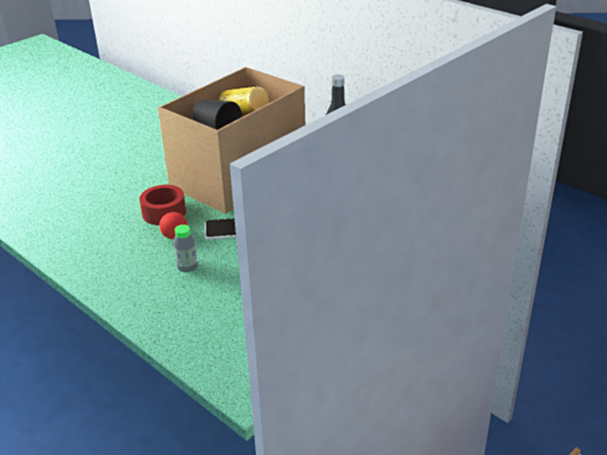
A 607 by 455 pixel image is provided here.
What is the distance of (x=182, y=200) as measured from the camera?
6.028 feet

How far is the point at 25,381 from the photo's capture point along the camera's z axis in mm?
2533

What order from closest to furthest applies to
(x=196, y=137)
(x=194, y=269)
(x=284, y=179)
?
(x=284, y=179), (x=194, y=269), (x=196, y=137)

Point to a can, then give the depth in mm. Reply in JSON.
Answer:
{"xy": [247, 99], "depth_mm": 1881}

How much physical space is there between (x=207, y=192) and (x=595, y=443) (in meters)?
1.346

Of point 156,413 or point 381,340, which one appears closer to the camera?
point 381,340

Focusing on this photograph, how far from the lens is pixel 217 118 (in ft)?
6.294

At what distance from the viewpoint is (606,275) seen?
2.905 metres

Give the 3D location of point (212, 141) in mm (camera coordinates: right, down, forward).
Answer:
(-204, -193, 1766)

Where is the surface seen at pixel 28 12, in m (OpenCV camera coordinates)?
(-1.337, -1.046, 3.821)

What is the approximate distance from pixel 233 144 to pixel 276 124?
14.6cm

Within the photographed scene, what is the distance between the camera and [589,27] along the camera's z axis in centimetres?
304.7

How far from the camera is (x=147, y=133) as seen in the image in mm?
2214

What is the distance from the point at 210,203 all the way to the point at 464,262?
0.644 metres

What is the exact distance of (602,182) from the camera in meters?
3.295

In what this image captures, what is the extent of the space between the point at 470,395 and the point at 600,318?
1.032 m

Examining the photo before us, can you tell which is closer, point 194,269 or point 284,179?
point 284,179

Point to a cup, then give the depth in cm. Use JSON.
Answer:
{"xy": [210, 111], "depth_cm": 183.6}

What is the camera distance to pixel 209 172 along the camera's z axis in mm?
1830
